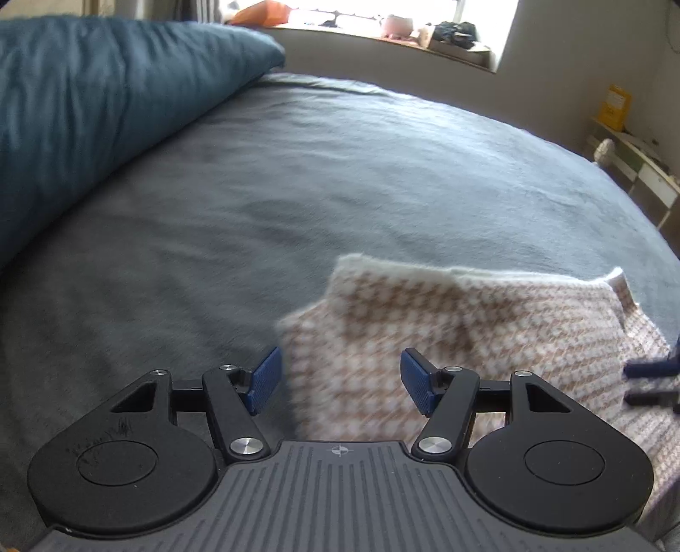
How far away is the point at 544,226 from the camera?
0.438 m

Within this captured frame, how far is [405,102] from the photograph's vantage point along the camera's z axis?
2.583ft

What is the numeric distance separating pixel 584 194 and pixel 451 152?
405 millimetres

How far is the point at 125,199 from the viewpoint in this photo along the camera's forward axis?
12.49 inches

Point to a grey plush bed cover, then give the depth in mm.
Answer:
[382,169], 453 mm

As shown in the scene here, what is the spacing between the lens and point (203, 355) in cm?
21.5

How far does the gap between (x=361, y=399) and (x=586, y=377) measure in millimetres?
183

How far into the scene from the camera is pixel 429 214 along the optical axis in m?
0.387

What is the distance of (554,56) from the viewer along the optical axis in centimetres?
111.2

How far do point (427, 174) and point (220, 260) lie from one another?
344mm

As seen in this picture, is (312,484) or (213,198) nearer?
(312,484)

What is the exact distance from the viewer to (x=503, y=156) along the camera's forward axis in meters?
0.628

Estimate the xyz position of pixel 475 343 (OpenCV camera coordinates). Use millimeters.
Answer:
(97, 46, 212)

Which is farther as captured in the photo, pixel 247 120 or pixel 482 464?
pixel 247 120

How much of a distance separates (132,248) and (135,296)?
64 mm

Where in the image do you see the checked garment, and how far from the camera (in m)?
(459, 339), 0.216 m

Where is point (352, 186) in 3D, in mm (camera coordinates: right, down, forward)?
(15, -121, 403)

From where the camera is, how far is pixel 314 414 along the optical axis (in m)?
0.166

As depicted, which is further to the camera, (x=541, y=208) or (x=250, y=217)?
(x=541, y=208)
